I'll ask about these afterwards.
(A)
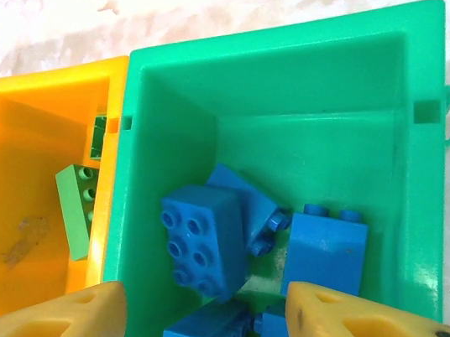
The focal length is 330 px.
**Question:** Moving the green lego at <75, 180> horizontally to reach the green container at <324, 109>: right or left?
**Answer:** Right

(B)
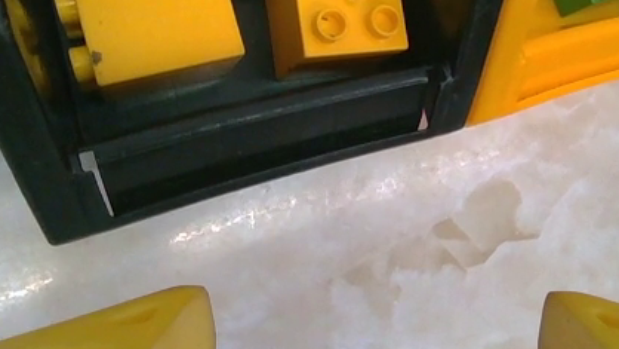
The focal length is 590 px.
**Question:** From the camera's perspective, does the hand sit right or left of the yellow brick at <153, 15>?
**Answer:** Right

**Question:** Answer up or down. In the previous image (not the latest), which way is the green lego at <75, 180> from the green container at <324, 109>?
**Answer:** Down

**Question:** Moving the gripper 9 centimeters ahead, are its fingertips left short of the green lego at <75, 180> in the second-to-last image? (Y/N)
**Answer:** Y

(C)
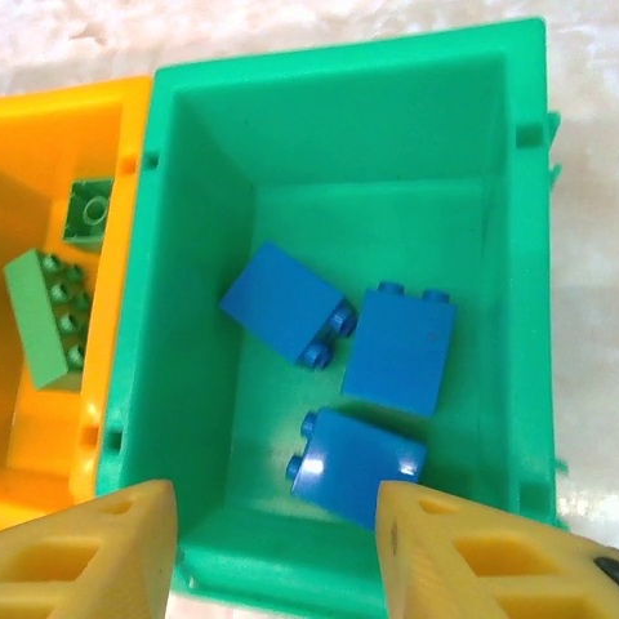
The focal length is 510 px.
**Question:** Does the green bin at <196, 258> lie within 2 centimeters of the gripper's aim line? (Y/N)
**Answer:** N

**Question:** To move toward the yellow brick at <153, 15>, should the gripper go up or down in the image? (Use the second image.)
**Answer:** Up

